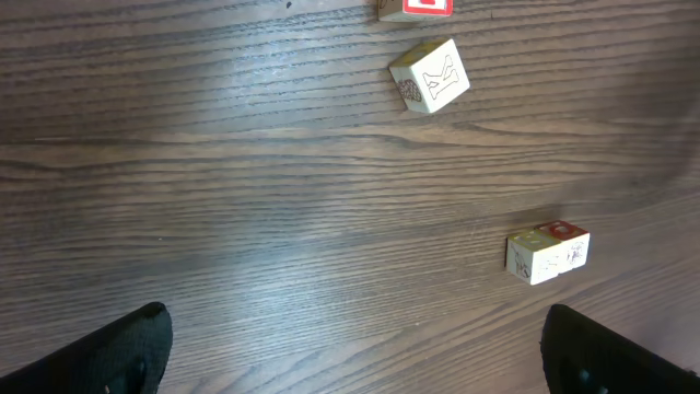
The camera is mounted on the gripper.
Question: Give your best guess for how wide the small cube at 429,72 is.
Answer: Approximately 3.9 cm.

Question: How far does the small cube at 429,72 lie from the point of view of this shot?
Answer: About 19.4 cm.

